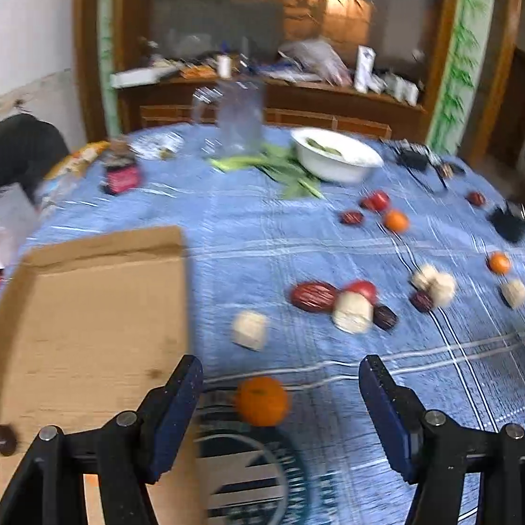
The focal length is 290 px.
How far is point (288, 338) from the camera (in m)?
0.241
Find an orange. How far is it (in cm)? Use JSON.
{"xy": [261, 400], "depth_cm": 17.6}
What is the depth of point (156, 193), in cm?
37.3
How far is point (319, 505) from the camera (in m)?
0.150
